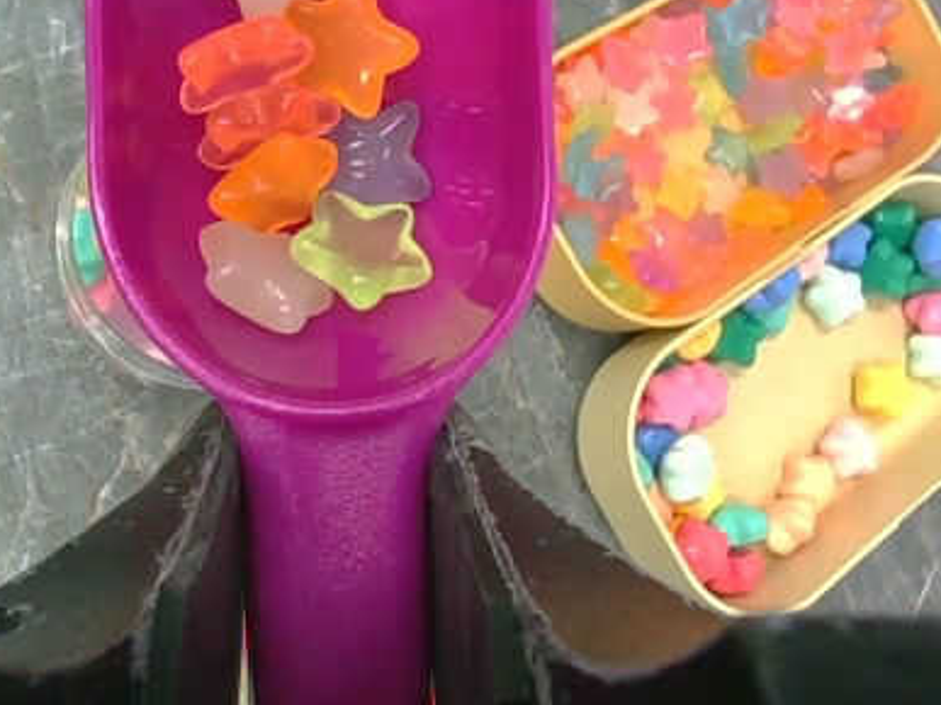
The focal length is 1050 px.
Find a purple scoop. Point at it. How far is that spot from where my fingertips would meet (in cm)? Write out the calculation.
Where the fingertips would meet: pixel (341, 421), depth ≈ 15.0 cm
Purple scoop: pixel (331, 395), depth ≈ 12.5 cm
Forward = object depth - fingertip depth = 12.5 - 15.0 = -2.5 cm
Right of the fingertips ≈ -0.1 cm
Down from the fingertips ≈ -0.6 cm
Straight-line distance = sqrt(forward^2 + right^2 + down^2) = sqrt((-2.5)^2 + (-0.1)^2 + (-0.6)^2) = 2.6 cm
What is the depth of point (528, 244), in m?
0.135
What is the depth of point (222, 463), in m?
0.115
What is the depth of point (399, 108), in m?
0.152
